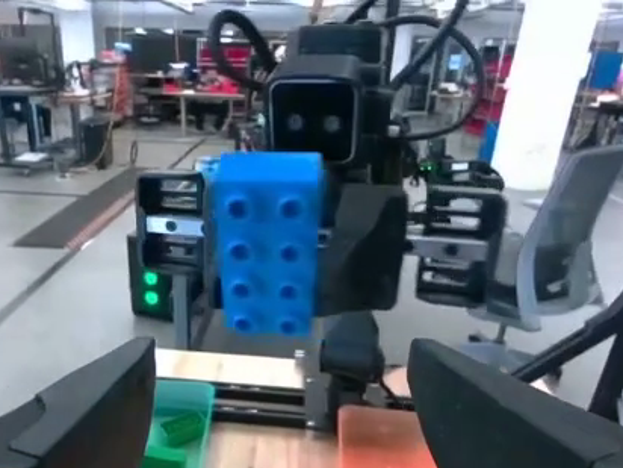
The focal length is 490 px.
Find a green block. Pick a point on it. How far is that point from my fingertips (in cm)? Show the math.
Where the fingertips would meet: at (293, 362), depth ≈ 11.0 cm
Green block: at (182, 429), depth ≈ 69.3 cm
Forward = object depth − fingertip depth = 69.3 − 11.0 = 58.3 cm
Right of the fingertips ≈ -10.4 cm
Down from the fingertips ≈ 19.6 cm
Distance = √(forward² + right² + down²) = √(58.3² + (-10.4)² + 19.6²) = 62.4 cm
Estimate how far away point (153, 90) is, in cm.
626.0
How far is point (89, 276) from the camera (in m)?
3.373
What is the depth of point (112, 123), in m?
6.294
